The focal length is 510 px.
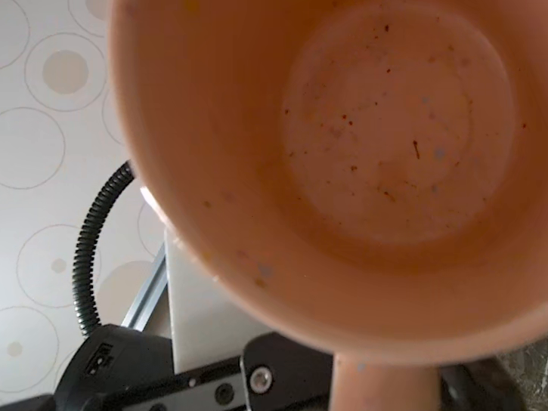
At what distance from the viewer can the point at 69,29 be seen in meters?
0.774

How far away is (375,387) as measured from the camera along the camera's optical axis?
85 mm

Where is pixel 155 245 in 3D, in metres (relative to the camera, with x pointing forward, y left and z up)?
(0.781, 0.157, -0.049)

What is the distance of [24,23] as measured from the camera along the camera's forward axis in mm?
773

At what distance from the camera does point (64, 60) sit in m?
0.775

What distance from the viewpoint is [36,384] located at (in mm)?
785

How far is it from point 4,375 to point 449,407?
2.637 feet

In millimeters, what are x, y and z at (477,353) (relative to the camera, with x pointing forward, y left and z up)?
(60, -25, -17)

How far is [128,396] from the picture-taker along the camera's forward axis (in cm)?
17.5

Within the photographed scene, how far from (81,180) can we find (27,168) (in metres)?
0.069

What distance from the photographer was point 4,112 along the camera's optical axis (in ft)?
2.546

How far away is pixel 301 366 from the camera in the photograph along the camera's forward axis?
0.157 metres

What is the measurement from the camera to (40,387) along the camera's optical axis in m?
0.784

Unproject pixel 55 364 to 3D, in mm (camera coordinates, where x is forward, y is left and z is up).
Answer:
(784, 278, -193)
